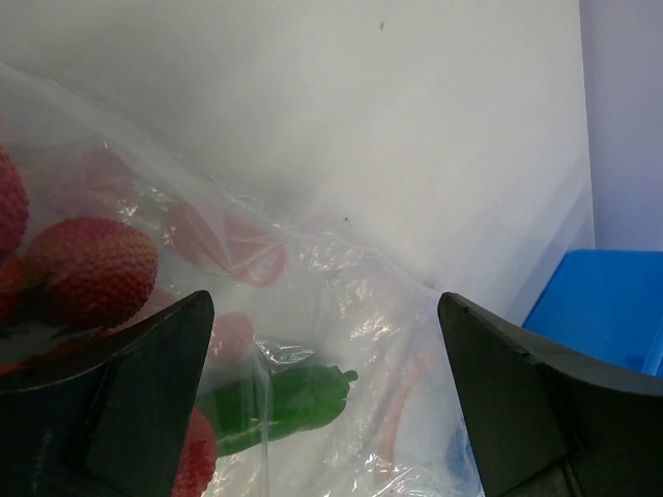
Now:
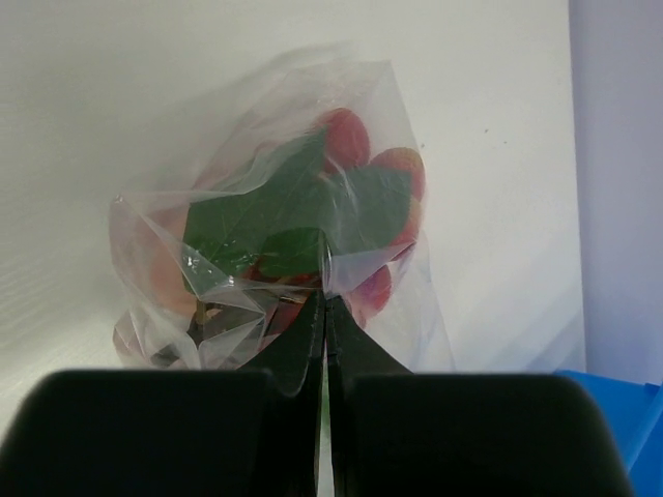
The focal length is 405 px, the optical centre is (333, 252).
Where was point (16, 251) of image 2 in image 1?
out of view
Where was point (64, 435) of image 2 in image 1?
on the gripper
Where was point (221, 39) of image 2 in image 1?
out of view
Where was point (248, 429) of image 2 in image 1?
on the gripper
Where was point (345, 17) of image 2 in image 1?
out of view
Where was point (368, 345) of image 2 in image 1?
on the gripper
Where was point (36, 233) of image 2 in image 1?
out of view
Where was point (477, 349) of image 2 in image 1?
[486, 260]
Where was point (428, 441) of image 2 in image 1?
on the gripper
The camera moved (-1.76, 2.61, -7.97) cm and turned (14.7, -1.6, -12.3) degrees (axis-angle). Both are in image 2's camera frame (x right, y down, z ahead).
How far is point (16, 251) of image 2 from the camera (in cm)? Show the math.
Same point in image 1: out of view, so can't triangulate
Estimated depth ≈ 17.0 cm
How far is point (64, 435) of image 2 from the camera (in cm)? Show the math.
Same point in image 1: it moves with the camera, so can't triangulate
Estimated depth ≈ 3.0 cm
